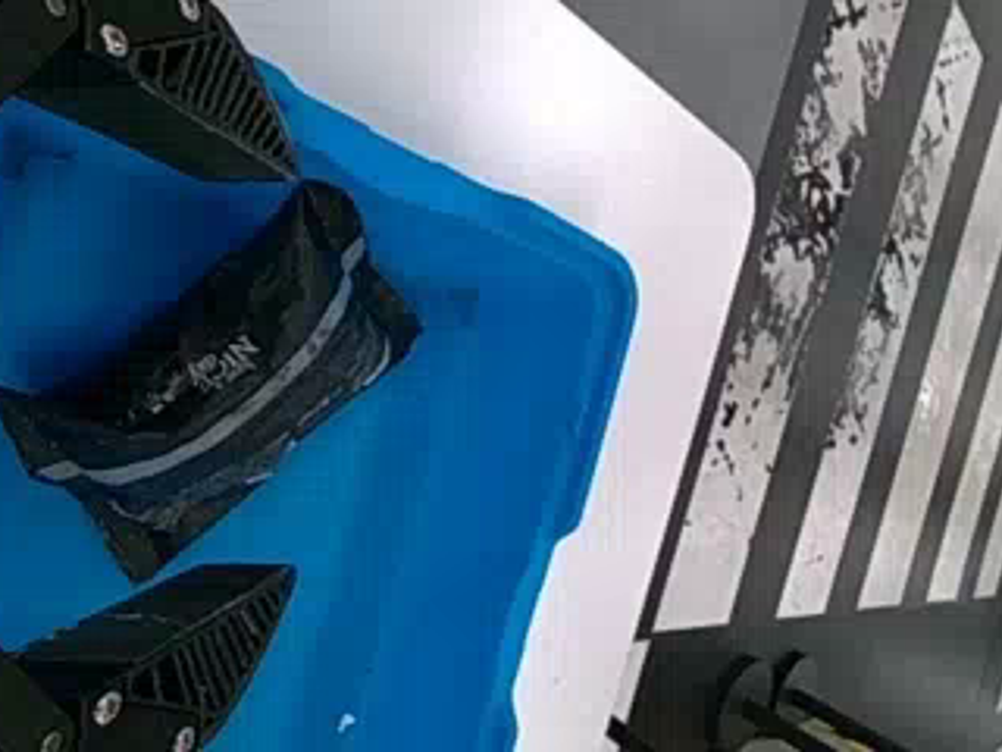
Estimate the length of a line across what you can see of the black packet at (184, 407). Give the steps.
True size ≈ 12.1 cm
Edge pixels: (63, 484), (384, 282)
Size in pixels = √((384 − 63)² + (484 − 282)²) = 379 px
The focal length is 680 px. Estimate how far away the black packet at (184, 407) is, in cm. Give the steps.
Distance = focal length × true size ÷ size in pixels = 680 × 12.1 ÷ 379 = 21.7 cm
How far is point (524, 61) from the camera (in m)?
0.32
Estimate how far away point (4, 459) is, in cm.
21.2
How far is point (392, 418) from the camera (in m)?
0.30
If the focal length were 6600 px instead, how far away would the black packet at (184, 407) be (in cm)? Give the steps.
Distance = focal length × true size ÷ size in pixels = 6600 × 12.1 ÷ 379 = 210.7 cm
